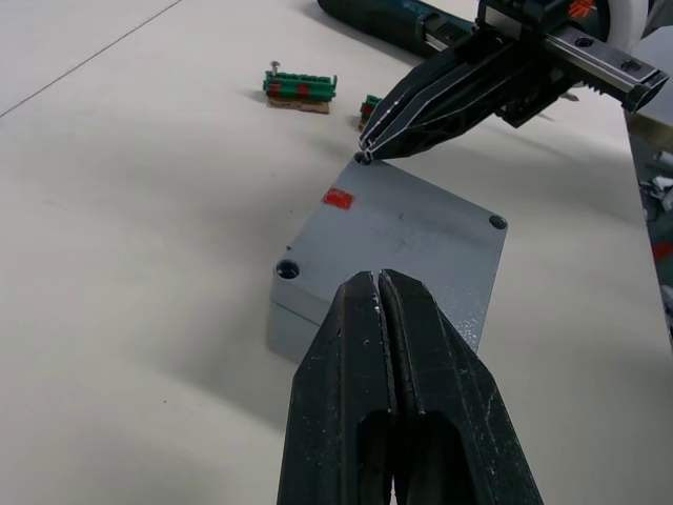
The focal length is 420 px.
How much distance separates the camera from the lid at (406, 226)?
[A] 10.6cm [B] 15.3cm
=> B
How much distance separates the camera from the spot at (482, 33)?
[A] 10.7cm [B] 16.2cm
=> B
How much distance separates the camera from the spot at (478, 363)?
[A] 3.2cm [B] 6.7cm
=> B
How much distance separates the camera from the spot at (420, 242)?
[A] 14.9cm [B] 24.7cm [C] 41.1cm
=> A
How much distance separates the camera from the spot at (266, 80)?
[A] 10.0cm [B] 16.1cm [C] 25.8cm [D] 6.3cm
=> C
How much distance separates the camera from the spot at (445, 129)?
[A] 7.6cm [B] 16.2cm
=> B
